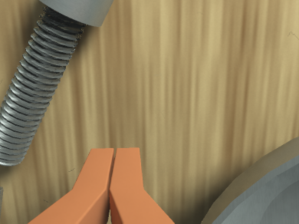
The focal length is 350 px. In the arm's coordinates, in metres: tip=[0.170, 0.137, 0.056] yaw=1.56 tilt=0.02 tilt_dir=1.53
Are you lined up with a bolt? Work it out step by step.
Bolt: at (45, 57)
Where the gripper would land: (122, 112)
Offset right in the picture ≈ -0.029 m
Offset up in the picture ≈ 0.035 m
Picture right, in the arm's axes = (cos(yaw), sin(yaw)) = (cos(1.56), sin(1.56)) = (0.011, 1.000)
Picture up, in the arm's axes = (-sin(yaw), cos(yaw)) = (-1.000, 0.011)
Move = offset right × picture right + offset up × picture up = -0.029 × (0.011, 1.000) + 0.035 × (-1.000, 0.011) = (-0.035, -0.029) m
Target = tip + move = (0.170, 0.137) + (-0.035, -0.029) = (0.135, 0.108) m
Distance to move = √((-0.035)² + (-0.029)²) = 0.045 m
Lined up (within 0.02 m)? 0.045 ≥ 0.02, so no
